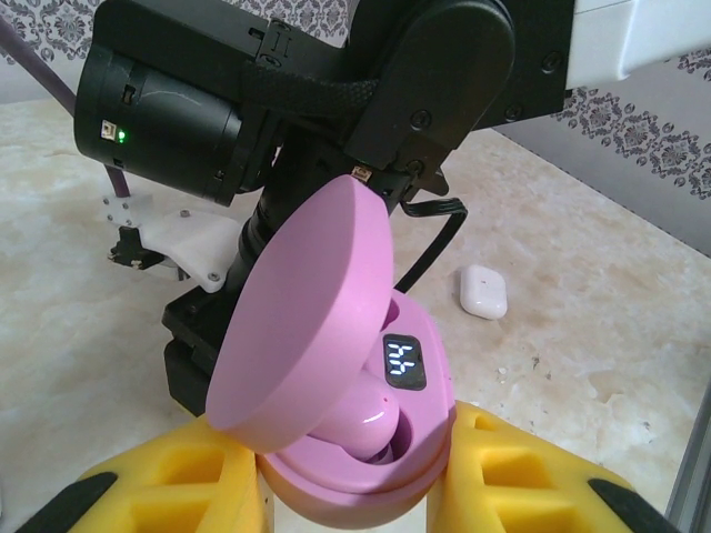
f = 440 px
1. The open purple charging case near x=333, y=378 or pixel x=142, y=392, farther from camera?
Pixel x=142, y=392 is the more distant one.
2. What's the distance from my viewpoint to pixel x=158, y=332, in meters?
The depth is 0.324 meters.
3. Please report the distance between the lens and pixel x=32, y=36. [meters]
Its depth is about 0.472 meters.
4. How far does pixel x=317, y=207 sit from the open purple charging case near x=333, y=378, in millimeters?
About 41 millimeters apart.
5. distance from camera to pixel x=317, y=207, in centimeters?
It's about 8.8 centimeters away.
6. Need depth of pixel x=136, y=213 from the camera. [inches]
Somewhere near 9.1 inches.
